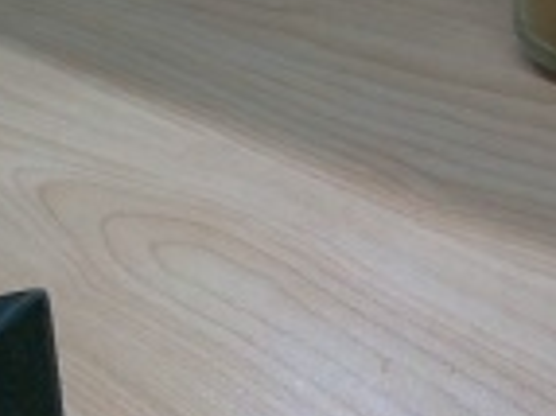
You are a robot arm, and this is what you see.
estimated depth of the surface at x=5, y=33 ... 51 cm
the surface at x=79, y=169 z distance from camera ... 37 cm
more distant: the surface at x=68, y=153 or the surface at x=258, y=297 ... the surface at x=68, y=153
the surface at x=417, y=165 distance from viewpoint ... 34 cm
